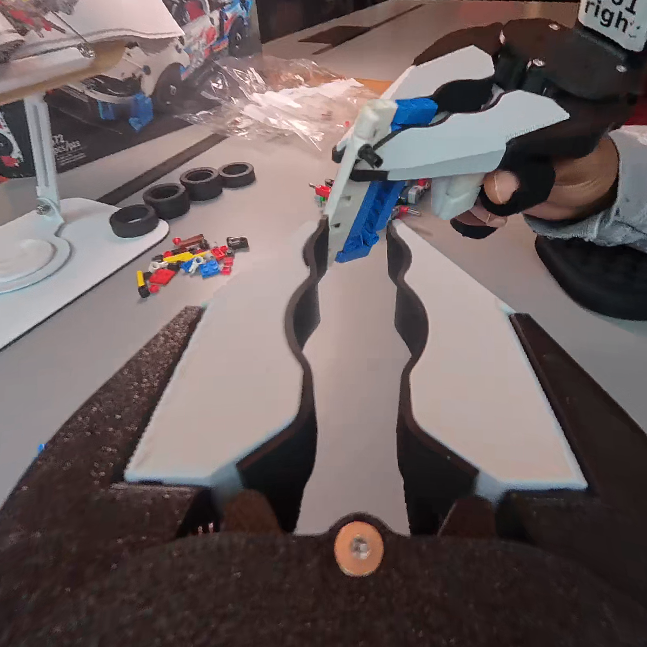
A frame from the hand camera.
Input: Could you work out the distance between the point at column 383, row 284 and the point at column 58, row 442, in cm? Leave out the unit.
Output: 30.5
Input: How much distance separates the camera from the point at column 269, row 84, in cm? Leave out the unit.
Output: 65.0
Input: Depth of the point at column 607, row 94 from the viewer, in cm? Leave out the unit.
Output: 17.7
